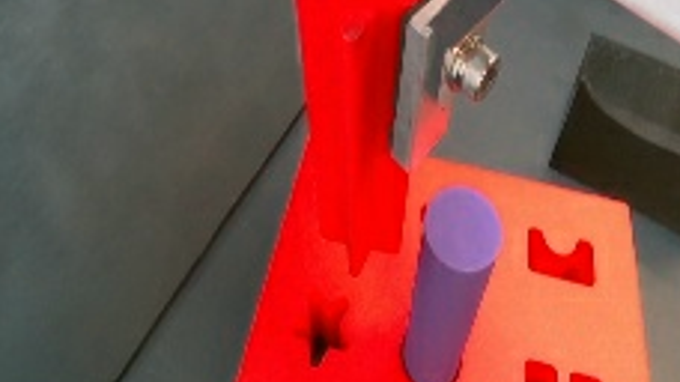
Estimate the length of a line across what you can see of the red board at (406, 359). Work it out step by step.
True size ≈ 23.3 cm
Edges: (246, 359), (645, 359)
Size in the image = 645 − 246 = 399 px
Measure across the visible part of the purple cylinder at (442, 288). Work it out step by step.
True size ≈ 2.8 cm
Edges: (417, 284), (481, 295)
Size in the image = √((481 − 417)² + (295 − 284)²) = 65 px
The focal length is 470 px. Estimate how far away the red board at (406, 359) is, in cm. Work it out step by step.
Depth = focal length × true size ÷ size in the image = 470 × 23.3 ÷ 399 = 27.4 cm
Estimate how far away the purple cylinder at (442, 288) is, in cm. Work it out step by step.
Depth = focal length × true size ÷ size in the image = 470 × 2.8 ÷ 65 = 20.2 cm
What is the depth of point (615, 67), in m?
0.417
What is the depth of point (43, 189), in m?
0.297
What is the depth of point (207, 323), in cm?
34.0
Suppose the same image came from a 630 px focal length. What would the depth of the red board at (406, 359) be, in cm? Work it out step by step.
Depth = focal length × true size ÷ size in the image = 630 × 23.3 ÷ 399 = 36.8 cm
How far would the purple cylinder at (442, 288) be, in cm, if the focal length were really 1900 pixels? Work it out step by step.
Depth = focal length × true size ÷ size in the image = 1900 × 2.8 ÷ 65 = 81.8 cm
